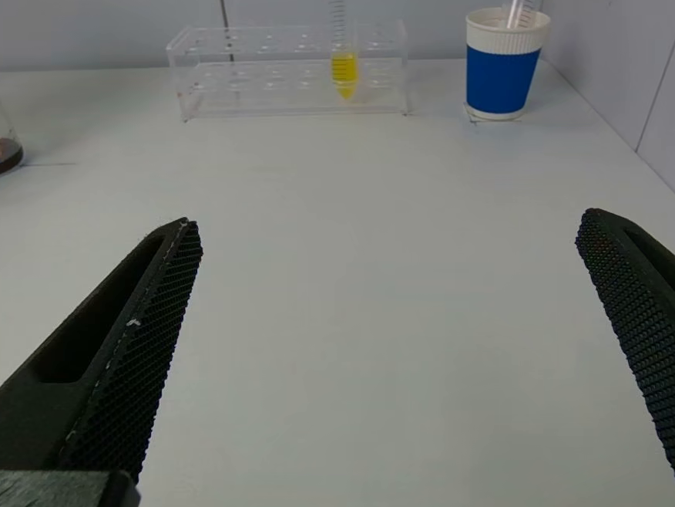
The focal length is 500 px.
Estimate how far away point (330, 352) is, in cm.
27.1
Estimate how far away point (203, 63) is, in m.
0.641
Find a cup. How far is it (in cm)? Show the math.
Location: (502, 48)
Edge pixels: (508, 28), (508, 119)
Span in the image = 119 − 28 = 91 px
Physical span ≈ 8.7 cm
Distance = focal length × physical span / span in the image = 500 × 8.7 / 91 = 47.8 cm
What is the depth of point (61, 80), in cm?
62.8
